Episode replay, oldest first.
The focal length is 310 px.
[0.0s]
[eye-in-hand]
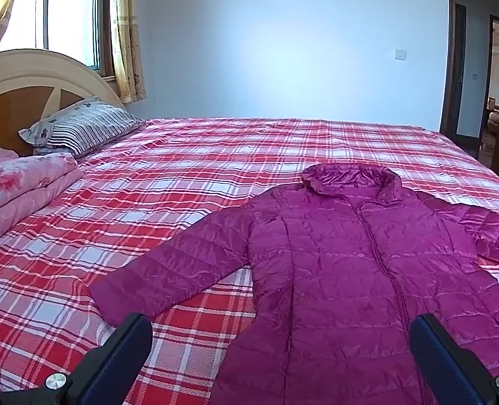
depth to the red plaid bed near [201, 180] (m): 0.82
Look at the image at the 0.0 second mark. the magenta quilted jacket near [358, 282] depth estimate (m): 0.41
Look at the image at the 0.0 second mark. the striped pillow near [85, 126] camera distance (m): 1.18
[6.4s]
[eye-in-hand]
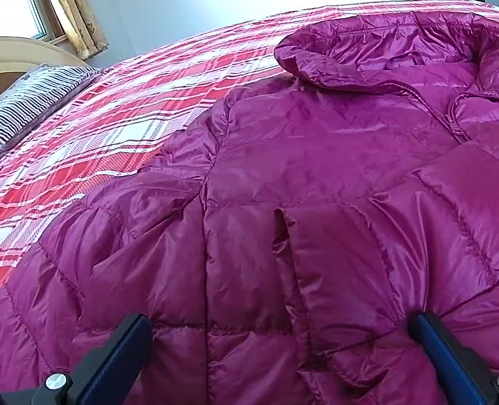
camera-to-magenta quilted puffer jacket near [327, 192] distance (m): 0.14
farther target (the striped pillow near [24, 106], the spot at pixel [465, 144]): striped pillow near [24, 106]
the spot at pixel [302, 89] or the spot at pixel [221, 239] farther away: spot at pixel [302, 89]
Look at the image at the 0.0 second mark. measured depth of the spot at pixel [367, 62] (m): 2.19
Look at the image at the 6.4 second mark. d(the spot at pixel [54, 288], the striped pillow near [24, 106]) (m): 1.01
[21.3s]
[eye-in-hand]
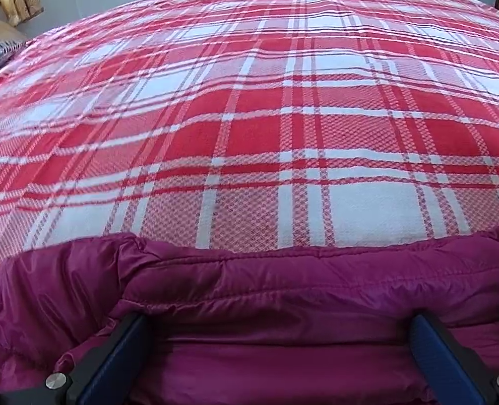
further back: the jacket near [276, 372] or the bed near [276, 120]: bed
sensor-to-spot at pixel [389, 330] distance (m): 0.09
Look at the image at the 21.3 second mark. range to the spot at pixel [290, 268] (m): 0.10
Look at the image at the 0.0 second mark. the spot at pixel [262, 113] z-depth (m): 2.51
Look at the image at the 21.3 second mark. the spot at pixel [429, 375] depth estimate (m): 0.07
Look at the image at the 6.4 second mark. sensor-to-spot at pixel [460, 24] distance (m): 0.21
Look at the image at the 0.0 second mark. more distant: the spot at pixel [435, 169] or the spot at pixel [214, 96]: spot at pixel [214, 96]
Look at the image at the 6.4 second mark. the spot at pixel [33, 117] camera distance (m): 0.82
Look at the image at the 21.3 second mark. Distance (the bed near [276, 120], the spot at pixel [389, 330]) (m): 0.14
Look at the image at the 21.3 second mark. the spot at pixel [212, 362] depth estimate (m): 0.09
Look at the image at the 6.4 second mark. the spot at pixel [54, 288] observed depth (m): 0.15
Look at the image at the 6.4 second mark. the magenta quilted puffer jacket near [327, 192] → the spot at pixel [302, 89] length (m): 0.12
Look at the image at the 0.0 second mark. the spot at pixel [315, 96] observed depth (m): 2.38
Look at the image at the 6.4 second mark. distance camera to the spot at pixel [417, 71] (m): 0.23
